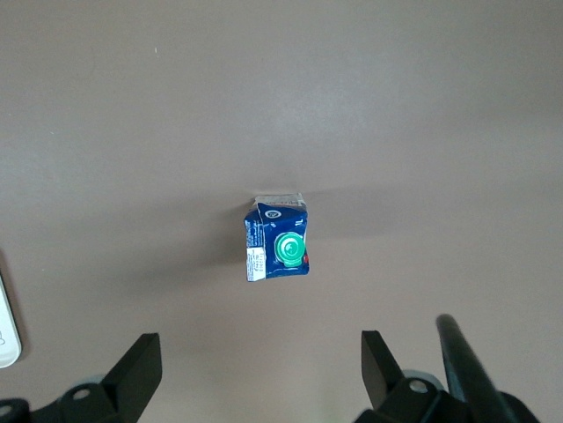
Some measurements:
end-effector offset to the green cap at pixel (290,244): 0.8 in right, 0.1 in up, 7.9 in forward.
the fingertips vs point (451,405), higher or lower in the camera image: Higher.
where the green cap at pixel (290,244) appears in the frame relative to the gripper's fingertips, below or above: Above.
